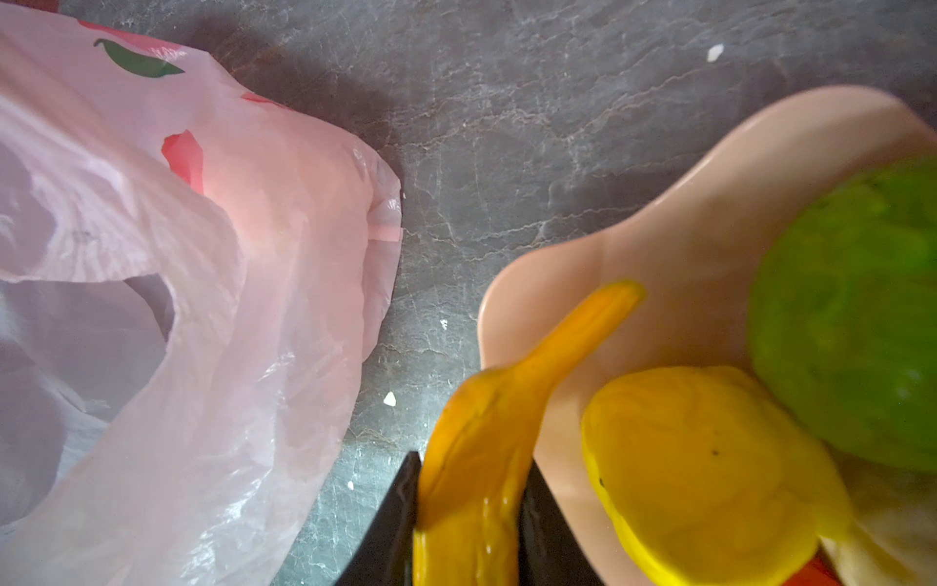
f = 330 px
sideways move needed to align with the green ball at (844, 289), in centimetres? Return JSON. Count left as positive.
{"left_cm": -8.0}
